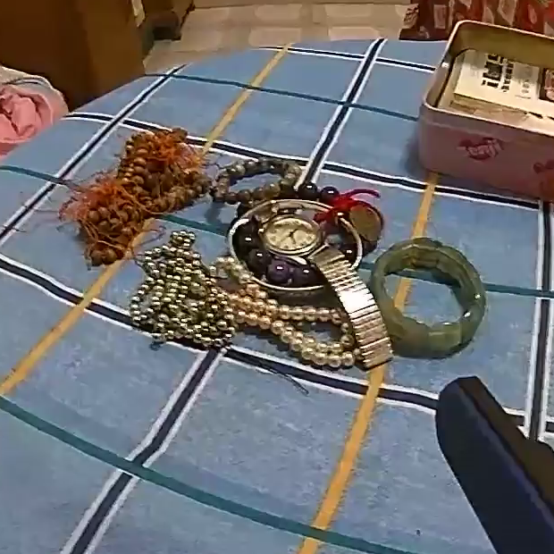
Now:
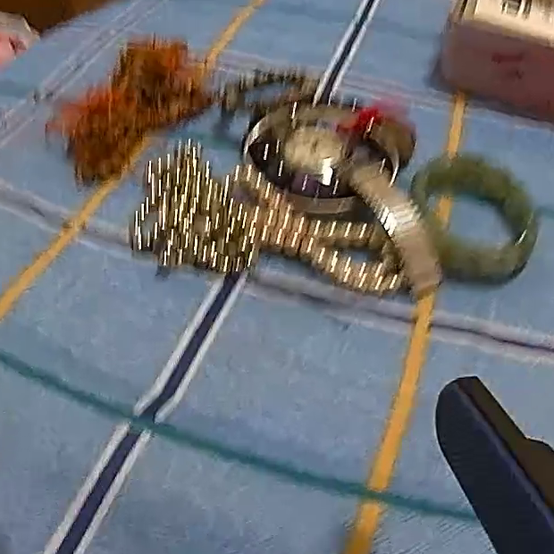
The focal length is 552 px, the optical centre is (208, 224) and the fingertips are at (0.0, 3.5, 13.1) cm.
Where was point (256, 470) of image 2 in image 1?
[224, 509]
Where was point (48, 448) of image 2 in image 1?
[58, 486]
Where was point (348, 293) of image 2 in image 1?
[311, 365]
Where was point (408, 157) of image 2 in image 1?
[375, 242]
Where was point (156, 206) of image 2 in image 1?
[152, 288]
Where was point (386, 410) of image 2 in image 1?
[333, 466]
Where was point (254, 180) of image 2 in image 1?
[235, 266]
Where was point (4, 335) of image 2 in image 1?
[22, 396]
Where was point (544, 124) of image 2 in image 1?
[511, 199]
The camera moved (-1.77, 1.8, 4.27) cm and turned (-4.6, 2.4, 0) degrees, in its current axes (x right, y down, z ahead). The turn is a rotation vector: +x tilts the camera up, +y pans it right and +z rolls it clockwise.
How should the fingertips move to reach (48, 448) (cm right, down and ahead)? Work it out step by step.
Match in image 1: (58, 486)
Lens distortion: too large to triangulate
Depth ≈ 16.9 cm
Right of the camera ≈ -5.4 cm
Down from the camera ≈ 7.5 cm
Offset = (right, down, depth) − fingertips = (-5.4, 7.5, 16.9) − (0.0, 3.5, 13.1) = (-5.4, 4.0, 3.8) cm
Between the fingers? no
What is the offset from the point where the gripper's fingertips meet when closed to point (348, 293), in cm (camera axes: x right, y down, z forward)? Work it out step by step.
Match in image 1: (311, 365)
Lens distortion: small
Without the rotation = (311, 365) rotated by (4.6, -2.4, 0) degrees = (286, 318)
Shift in x = 286 − 348 = -62 px
Pixels from centre = 286 − 208 = 78 px
Depth = (focal length × move right − pixels from centre × move ahead) ÷ shift = (552 × (-1.77) − 78 × 4.27) ÷ (-62) = (-977.04 − 333.06) ÷ (-62) = -1310.1 ÷ (-62) = 21.1 cm
Right of the camera ≈ 5.5 cm
Down from the camera ≈ 2.7 cm
Offset = (right, down, depth) − fingertips = (5.5, 2.7, 21.1) − (0.0, 3.5, 13.1) = (5.5, -0.8, 8.0) cm
Between the fingers? no
